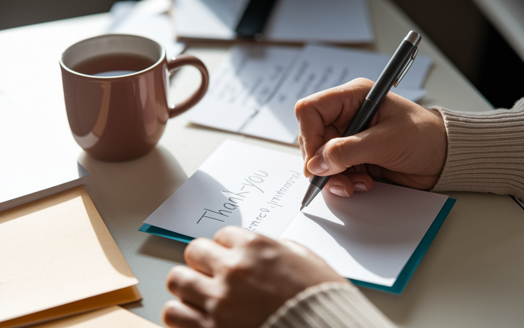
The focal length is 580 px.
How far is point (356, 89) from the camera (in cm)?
43.7
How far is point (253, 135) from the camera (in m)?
0.507
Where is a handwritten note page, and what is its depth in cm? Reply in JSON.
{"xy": [318, 226], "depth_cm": 39.7}
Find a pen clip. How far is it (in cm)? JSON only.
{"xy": [406, 67], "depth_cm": 42.0}
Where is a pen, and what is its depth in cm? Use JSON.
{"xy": [374, 100], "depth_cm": 41.6}
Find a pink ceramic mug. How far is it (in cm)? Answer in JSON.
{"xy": [121, 94], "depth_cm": 42.1}
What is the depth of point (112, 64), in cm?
46.5
